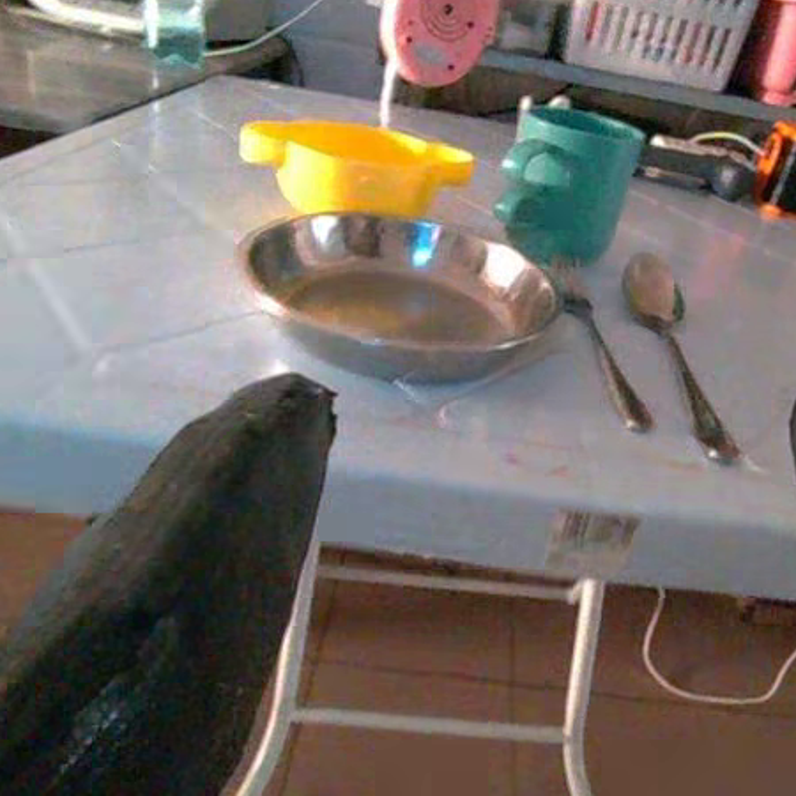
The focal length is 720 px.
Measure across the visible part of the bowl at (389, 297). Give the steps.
Actual span ≈ 14.8 cm
Edge pixels: (253, 285), (558, 314)
Apparent span = √((558 - 253)² + (314 - 285)²) = 306 px
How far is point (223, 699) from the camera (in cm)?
6.6
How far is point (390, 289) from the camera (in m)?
0.401
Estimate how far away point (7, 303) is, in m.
0.323
